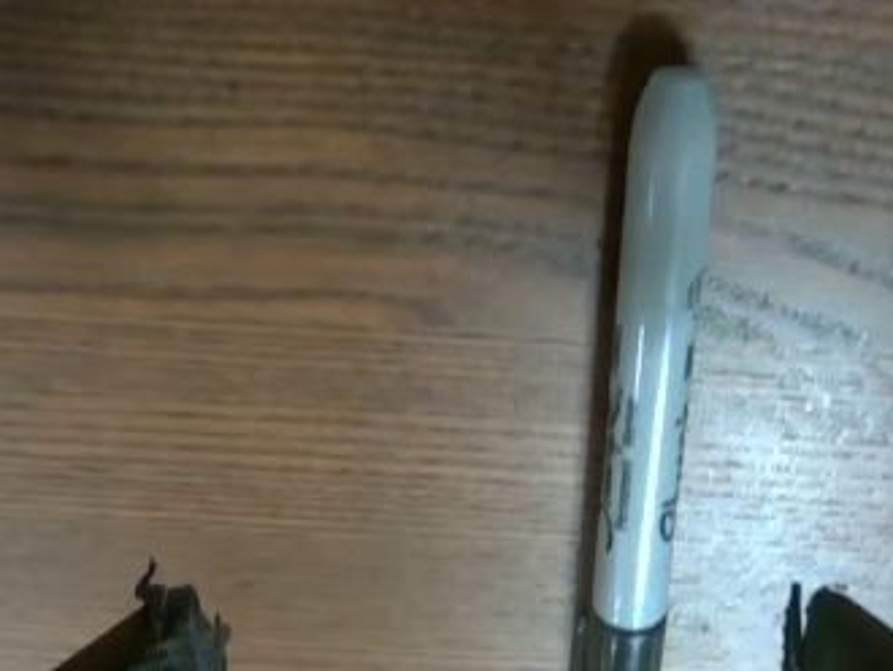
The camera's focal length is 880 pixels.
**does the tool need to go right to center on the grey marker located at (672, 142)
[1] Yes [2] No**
1

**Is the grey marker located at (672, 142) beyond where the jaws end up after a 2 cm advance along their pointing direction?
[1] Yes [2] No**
1

